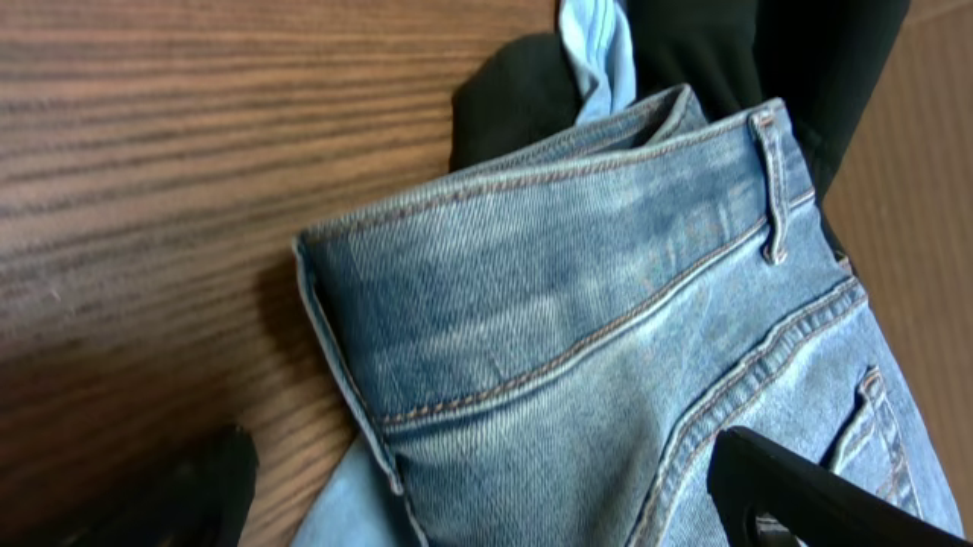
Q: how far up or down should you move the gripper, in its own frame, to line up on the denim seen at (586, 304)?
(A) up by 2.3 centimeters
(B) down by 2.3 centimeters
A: A
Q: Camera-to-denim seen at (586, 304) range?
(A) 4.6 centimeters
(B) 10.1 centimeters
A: B
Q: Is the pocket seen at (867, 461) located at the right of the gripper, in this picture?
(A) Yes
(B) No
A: A
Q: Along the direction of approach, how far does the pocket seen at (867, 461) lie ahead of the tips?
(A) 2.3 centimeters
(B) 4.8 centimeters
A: B
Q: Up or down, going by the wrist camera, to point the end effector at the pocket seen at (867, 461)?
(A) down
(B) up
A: A
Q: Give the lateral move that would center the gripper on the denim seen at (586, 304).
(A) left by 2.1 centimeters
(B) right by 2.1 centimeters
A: B
